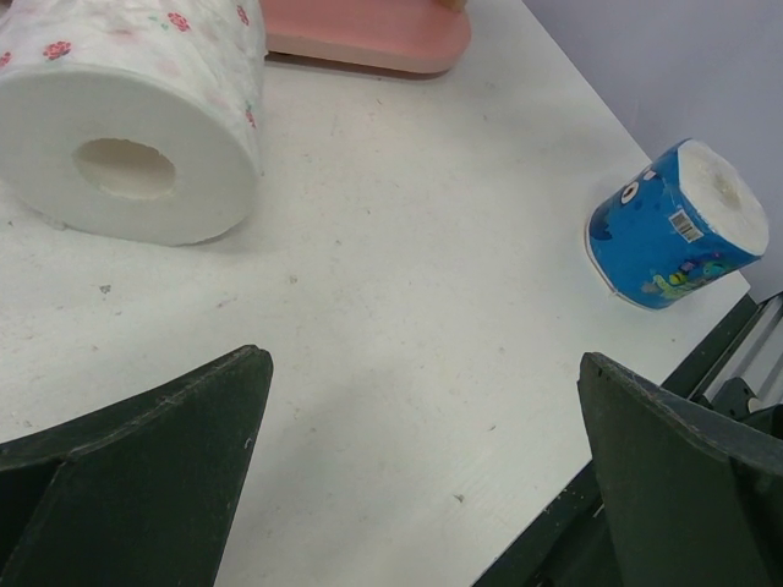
Please estimate how far the pink board at (405, 36) lies from the roll at (678, 229).
A: 113.5 cm
B: 13.1 cm
C: 26.9 cm
D: 55.3 cm
Answer: C
For my lab report, what is the width of the roll at (678, 229)?
A: 6.3 cm
B: 13.6 cm
Answer: B
depth of the pink board
A: 43.8 cm
B: 170.9 cm
C: 86.5 cm
Answer: A
Depth of the roll at (678, 229) from the viewer?
A: 211.9 cm
B: 68.9 cm
C: 39.3 cm
D: 120.9 cm
Answer: C
